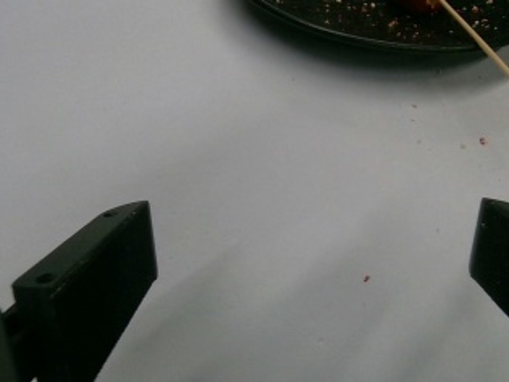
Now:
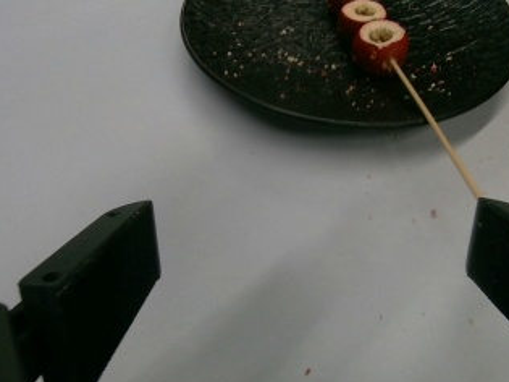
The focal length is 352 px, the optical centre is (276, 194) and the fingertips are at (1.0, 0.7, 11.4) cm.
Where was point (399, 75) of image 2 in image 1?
[447, 9]
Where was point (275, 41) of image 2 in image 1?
out of view
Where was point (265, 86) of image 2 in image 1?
[307, 14]
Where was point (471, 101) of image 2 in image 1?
out of view
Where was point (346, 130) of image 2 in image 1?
[393, 56]
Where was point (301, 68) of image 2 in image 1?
[340, 4]
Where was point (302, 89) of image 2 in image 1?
[345, 21]
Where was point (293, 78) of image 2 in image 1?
[334, 11]
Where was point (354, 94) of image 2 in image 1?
[397, 27]
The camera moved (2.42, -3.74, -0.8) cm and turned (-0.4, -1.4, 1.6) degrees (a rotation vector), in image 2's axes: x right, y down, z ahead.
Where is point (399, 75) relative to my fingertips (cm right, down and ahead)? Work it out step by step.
Match in image 1: (447, 9)
Lens distortion: small
Without the rotation = (447, 9) rotated by (0.4, 1.4, -1.6) degrees = (453, -1)
Parallax in y = -1 − 75 = -76 px
Pixels from centre = -1 − 194 = -195 px
Depth = (focal length × move down − pixels from centre × move ahead) / parallax = (352 × (-3.74) − (-195) × (-0.8)) / (-76) = (-1316.48 − 156) / (-76) = -1472.48 / (-76) = 19.4 cm
Right of the camera = (x − centre x) × depth / focal length = (399 − 276) × 19.4 / 352 = 6.8 cm
Down from the camera = (y − centre y) × depth / focal length = (75 − 194) × 19.4 / 352 = -6.6 cm
Offset = (right, down, depth) − fingertips = (6.8, -6.6, 19.4) − (1.0, 0.7, 11.4) = (5.8, -7.3, 8.0) cm
If I closed now, would that point be between the fingertips? no
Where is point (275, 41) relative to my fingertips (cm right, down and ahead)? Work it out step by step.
Match in image 1: out of view, so can't triangulate
Depth ≈ 22.0 cm
Right of the camera = (x − centre x) × depth / focal length = (275 − 276) × 22.0 / 352 = -0.1 cm
Down from the camera = (y − centre y) × depth / focal length = (41 − 194) × 22.0 / 352 = -9.6 cm
Offset = (right, down, depth) − fingertips = (-0.1, -9.6, 22.0) − (1.0, 0.7, 11.4) = (-1.1, -10.3, 10.6) cm
If I closed now, would that point be between the fingertips? no
